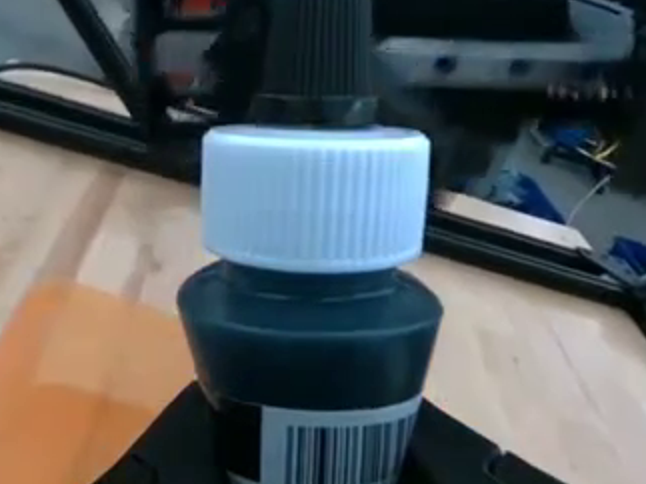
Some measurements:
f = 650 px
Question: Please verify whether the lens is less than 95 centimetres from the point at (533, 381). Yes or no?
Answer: Yes

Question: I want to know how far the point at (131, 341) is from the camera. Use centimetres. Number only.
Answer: 35.3

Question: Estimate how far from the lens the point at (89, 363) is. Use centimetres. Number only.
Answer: 35.8

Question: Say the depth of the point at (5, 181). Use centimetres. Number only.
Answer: 50.9

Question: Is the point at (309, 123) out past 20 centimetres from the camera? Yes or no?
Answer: No

